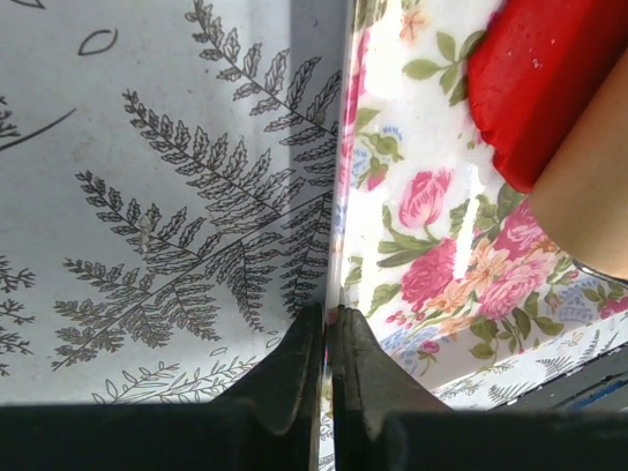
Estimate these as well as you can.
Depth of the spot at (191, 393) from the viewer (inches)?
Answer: From the lens, the spot at (191, 393) is about 5.9 in away.
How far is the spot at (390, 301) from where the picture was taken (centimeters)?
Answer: The spot at (390, 301) lies at roughly 16.0 cm from the camera.
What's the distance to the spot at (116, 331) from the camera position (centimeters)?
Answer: The estimated depth of the spot at (116, 331) from the camera is 12.3 cm.
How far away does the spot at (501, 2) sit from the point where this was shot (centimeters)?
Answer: The z-distance from the camera to the spot at (501, 2) is 10.7 cm.
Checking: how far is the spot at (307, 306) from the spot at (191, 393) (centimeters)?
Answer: The Euclidean distance from the spot at (307, 306) to the spot at (191, 393) measures 4.4 cm.
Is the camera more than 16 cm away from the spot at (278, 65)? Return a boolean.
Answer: false
